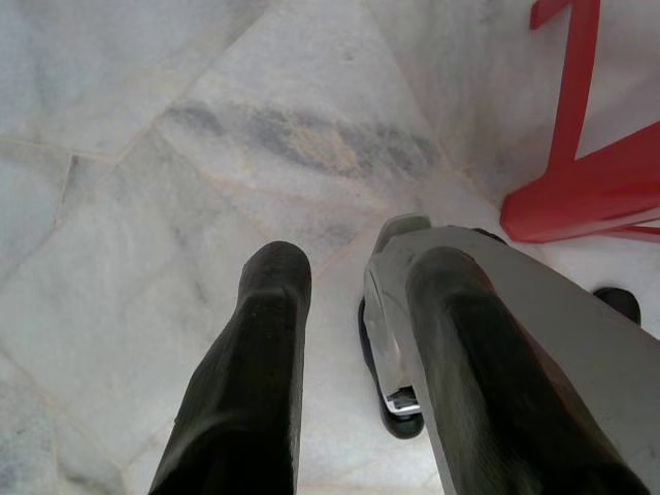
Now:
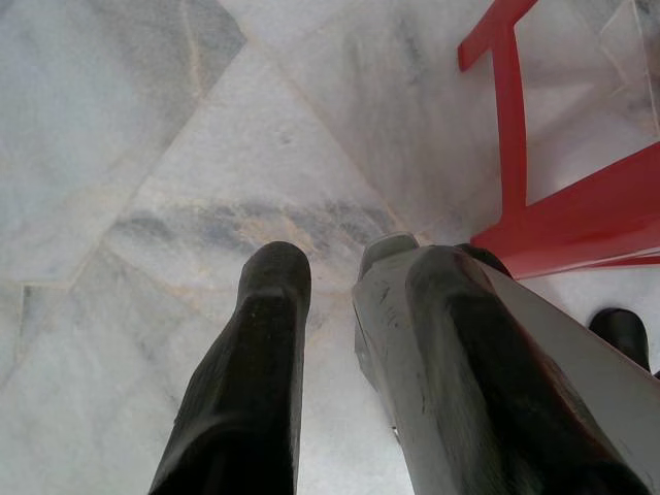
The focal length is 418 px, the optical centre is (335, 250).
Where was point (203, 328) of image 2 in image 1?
[238, 224]
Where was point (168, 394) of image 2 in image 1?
[194, 280]
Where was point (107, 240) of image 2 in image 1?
[159, 125]
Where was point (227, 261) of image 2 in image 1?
[272, 164]
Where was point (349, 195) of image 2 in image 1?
[400, 121]
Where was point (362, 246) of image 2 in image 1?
[404, 174]
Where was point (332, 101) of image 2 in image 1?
[401, 26]
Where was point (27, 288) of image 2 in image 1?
[75, 157]
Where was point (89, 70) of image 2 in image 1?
out of view
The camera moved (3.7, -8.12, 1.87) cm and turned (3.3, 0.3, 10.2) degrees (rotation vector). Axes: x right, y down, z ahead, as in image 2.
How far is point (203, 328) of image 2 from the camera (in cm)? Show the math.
Same point in image 1: (238, 224)
Lens distortion: small
Corrected for the turn = (238, 224) rotated by (-3.3, -0.3, -10.2) degrees = (235, 266)
Disparity in y = 266 − 328 = -62 px
Pixels from centre = 266 − 250 = 16 px
Depth = (focal length × move down − pixels from centre × move ahead) / disparity = (418 × (-8.12) − 16 × 1.87) / (-62) = (-3394.16 − 29.92) / (-62) = -3424.08 / (-62) = 55.2 cm
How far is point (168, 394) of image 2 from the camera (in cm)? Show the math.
Same point in image 1: (194, 280)
Lens distortion: small
Corrected for the turn = (194, 280) rotated by (-3.3, -0.3, -10.2) degrees = (200, 329)
Disparity in y = 329 − 394 = -65 px
Pixels from centre = 329 − 250 = 79 px
Depth = (focal length × move down − pixels from centre × move ahead) / disparity = (418 × (-8.12) − 79 × 1.87) / (-65) = (-3394.16 − 147.73) / (-65) = -3541.89 / (-65) = 54.5 cm
